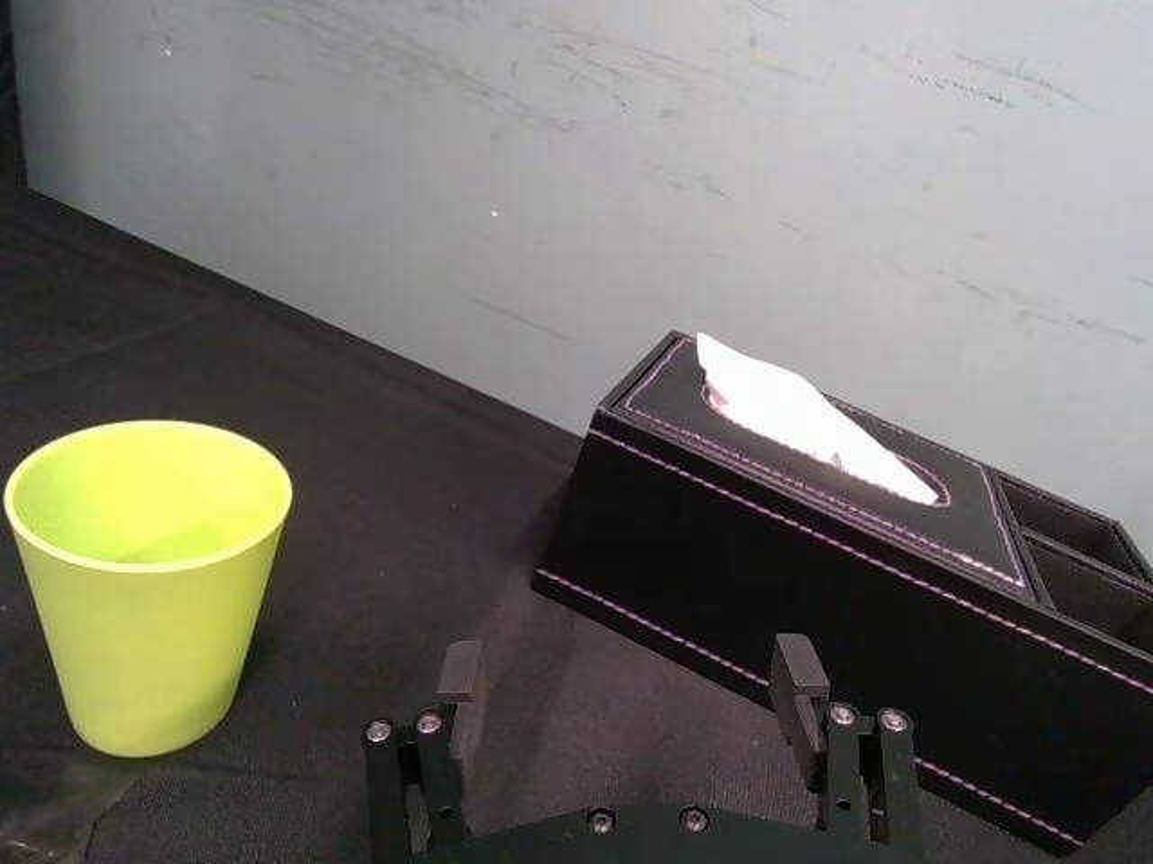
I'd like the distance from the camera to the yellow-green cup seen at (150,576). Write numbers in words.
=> sixteen centimetres
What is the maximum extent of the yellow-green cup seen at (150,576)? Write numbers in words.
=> nine centimetres
